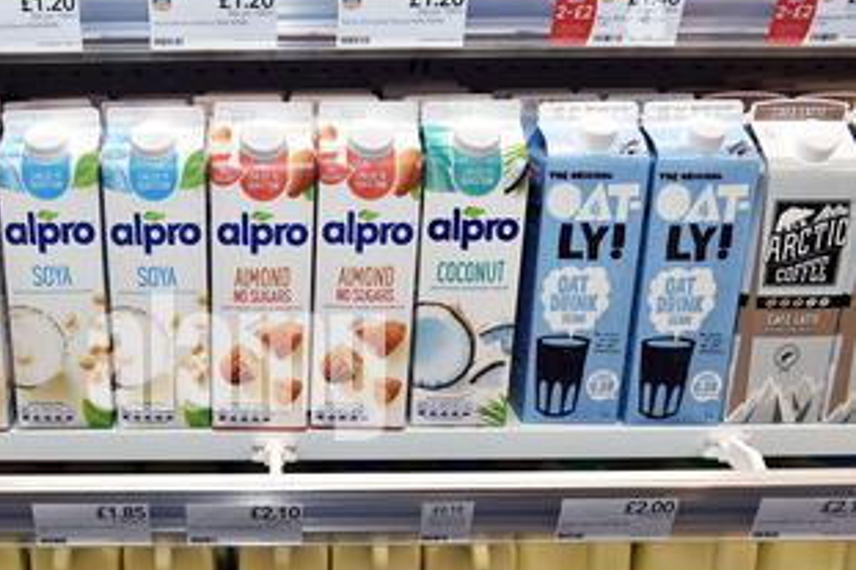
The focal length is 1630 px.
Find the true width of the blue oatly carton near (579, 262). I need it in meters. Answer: 0.078 meters.
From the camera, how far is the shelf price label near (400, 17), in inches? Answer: 43.6 inches.
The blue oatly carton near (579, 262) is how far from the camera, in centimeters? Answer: 117.4 centimeters.
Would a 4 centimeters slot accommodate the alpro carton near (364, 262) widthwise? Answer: Nope.
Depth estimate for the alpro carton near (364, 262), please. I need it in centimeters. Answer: 117.2 centimeters.
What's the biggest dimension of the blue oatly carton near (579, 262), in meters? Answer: 0.231 meters.
